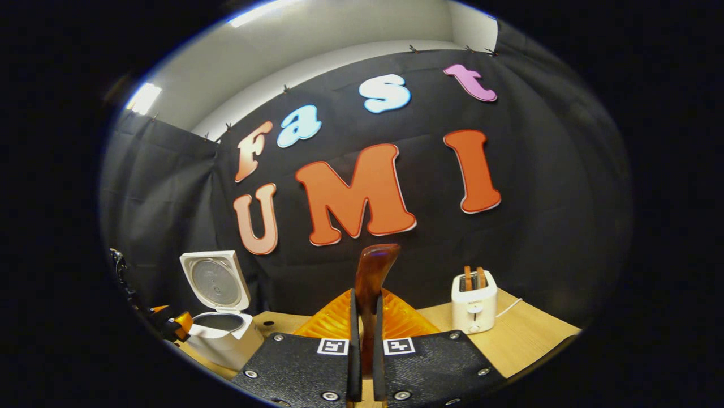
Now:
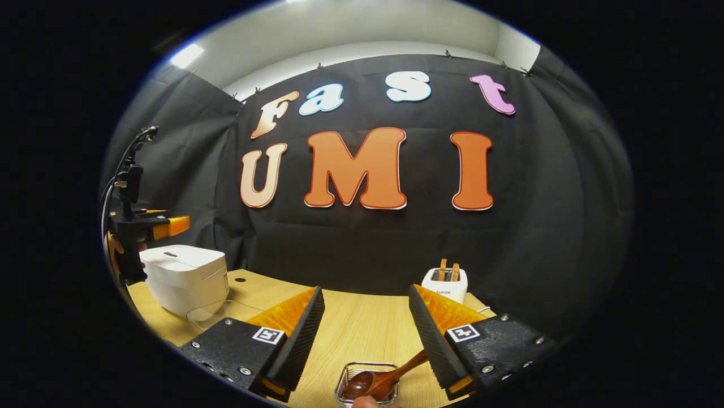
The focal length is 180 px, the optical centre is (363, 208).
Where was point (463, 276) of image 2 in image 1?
[489, 278]
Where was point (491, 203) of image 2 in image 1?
[499, 198]
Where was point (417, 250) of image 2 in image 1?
[439, 264]
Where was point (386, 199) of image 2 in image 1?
[394, 222]
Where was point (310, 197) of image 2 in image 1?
[315, 236]
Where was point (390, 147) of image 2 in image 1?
[385, 166]
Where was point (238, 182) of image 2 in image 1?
[237, 230]
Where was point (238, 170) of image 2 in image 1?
[234, 218]
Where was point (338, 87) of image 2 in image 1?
[312, 109]
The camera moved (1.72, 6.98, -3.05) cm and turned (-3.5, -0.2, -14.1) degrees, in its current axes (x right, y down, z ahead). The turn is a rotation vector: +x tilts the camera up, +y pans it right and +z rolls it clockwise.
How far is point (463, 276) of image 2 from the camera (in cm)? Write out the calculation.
In image 1: (489, 278)
Lens distortion: too large to triangulate
Estimated depth ≈ 41.6 cm
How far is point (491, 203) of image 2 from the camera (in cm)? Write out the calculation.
In image 1: (499, 198)
Lens distortion: too large to triangulate
Estimated depth ≈ 50.6 cm
